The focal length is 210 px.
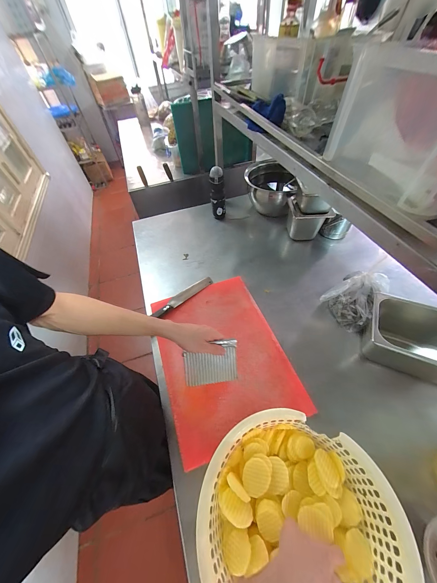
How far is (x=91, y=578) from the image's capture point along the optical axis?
91.6 centimetres

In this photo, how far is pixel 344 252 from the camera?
0.93m

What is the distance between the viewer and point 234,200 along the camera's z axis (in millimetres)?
1231

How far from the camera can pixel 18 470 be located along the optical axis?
213 millimetres

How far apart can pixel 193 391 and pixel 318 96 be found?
0.89 m

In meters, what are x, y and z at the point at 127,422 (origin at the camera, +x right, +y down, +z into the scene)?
(-0.173, 0.250, 0.410)

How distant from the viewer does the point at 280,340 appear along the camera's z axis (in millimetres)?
713

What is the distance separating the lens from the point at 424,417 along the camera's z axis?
0.59 metres

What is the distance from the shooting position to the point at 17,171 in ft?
4.78

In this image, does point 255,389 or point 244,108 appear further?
point 244,108

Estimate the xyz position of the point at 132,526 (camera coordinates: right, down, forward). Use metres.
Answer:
(-0.413, 1.129, 1.031)

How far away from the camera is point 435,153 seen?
10.31 inches

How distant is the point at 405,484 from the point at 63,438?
786mm

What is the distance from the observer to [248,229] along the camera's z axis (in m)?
1.09

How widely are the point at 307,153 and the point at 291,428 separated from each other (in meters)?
0.59

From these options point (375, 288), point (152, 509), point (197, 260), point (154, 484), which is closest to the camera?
point (154, 484)

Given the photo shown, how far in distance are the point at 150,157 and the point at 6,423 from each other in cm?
236.4

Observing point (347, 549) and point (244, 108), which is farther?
point (244, 108)

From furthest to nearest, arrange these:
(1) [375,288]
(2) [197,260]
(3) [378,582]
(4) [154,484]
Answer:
(2) [197,260], (1) [375,288], (4) [154,484], (3) [378,582]

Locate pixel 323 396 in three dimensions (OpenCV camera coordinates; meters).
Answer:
(0.302, 0.300, 0.616)

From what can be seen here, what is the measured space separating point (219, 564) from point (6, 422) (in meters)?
0.43

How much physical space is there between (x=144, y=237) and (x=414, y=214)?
0.99 meters

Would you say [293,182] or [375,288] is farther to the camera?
[293,182]
